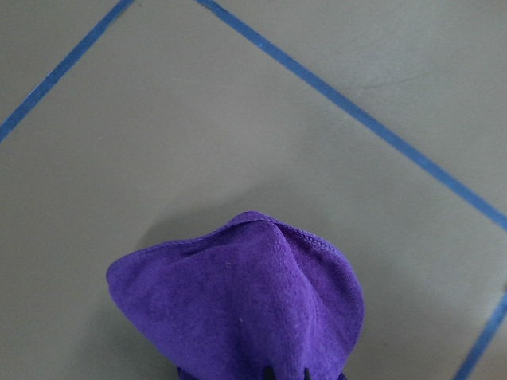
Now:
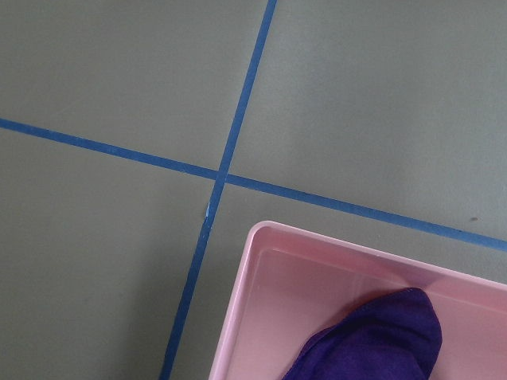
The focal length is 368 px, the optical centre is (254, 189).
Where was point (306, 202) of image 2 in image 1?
out of view
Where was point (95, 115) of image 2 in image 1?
[383, 118]
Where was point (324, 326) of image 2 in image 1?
out of view
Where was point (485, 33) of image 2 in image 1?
out of view
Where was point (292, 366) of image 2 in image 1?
out of view
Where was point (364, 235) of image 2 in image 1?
out of view
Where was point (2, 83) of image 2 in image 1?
[290, 32]
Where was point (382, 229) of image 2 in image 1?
out of view
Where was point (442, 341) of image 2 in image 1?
out of view
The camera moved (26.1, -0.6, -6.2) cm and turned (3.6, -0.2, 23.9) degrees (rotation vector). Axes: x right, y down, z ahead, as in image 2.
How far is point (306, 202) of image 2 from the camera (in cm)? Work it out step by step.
Match in image 1: out of view, so can't triangulate
Depth: about 37.9 cm
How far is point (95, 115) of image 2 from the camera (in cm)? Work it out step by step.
Match in image 1: (383, 118)
Lens distortion: small
With the camera's turn undone = (383, 118) rotated by (-3.6, 0.2, -23.9) degrees = (348, 95)
Disparity in x = 348 - 95 = 253 px
Pixels from centre = 348 - 254 = 94 px
Depth = (focal length * move right - pixels from centre * move ahead) / disparity = (368 * 26.1 - 94 * (-6.2)) / 253 = (9604.8 - (-582.8)) / 253 = 10187.6 / 253 = 40.3 cm
